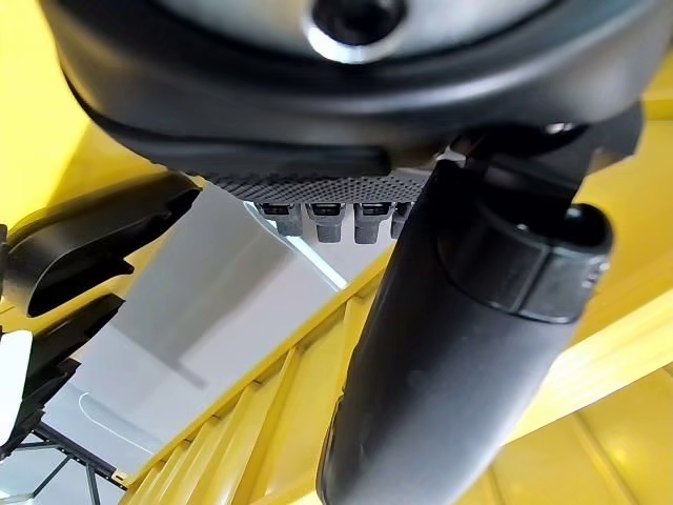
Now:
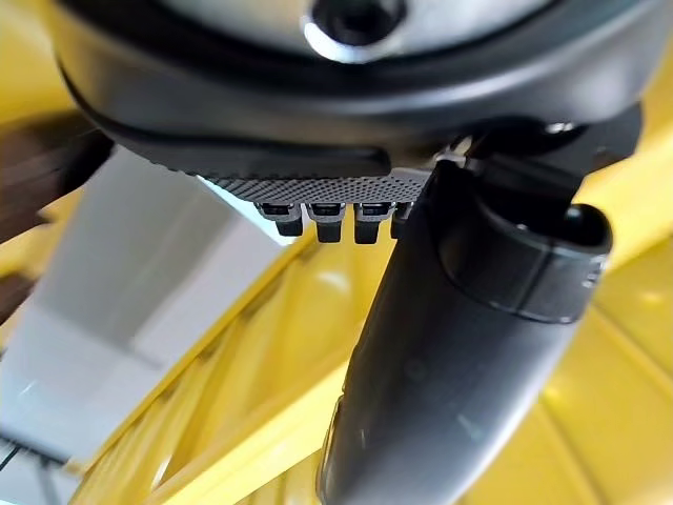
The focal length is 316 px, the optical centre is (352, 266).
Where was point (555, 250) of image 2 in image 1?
on the gripper
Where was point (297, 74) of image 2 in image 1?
on the gripper
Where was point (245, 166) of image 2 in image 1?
on the gripper
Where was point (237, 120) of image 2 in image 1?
on the gripper
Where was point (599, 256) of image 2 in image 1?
on the gripper
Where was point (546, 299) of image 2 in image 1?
on the gripper
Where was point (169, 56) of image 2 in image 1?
on the gripper
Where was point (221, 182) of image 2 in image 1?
on the gripper
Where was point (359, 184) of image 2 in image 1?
on the gripper
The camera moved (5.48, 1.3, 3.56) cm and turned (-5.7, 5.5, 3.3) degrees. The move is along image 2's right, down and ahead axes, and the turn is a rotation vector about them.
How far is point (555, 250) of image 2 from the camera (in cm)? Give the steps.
In image 1: it moves with the camera, so can't triangulate
Depth ~ 4.7 cm
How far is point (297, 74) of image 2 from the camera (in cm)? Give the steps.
In image 1: it moves with the camera, so can't triangulate
Depth ~ 4.6 cm
